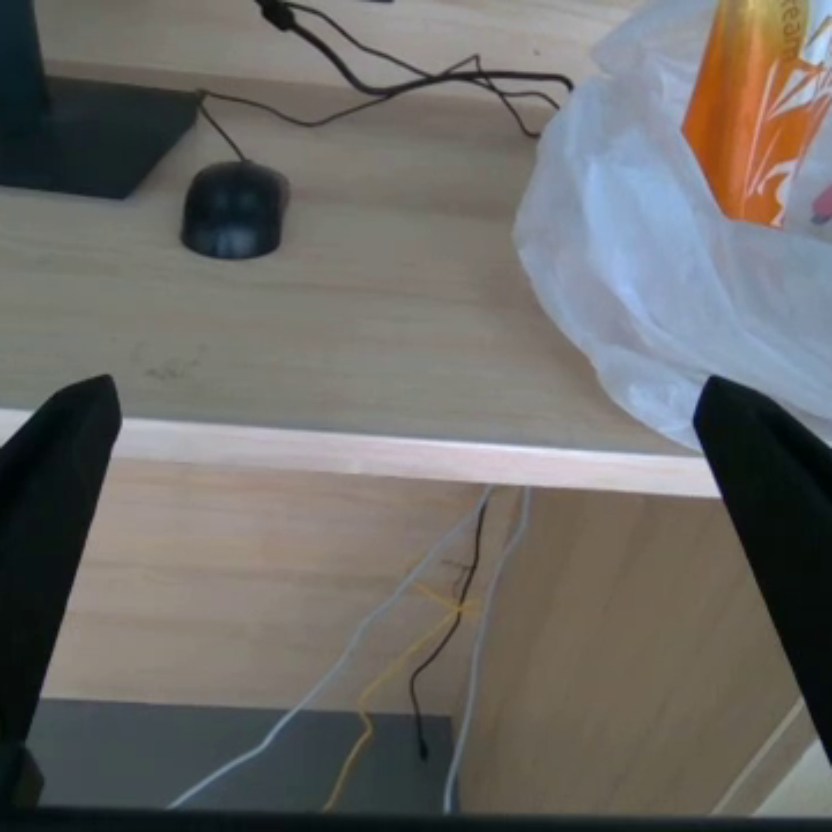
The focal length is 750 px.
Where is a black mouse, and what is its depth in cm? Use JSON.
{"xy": [236, 209], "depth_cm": 36.9}
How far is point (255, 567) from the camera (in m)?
0.951
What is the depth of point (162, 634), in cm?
103.5
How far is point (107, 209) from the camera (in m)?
0.396
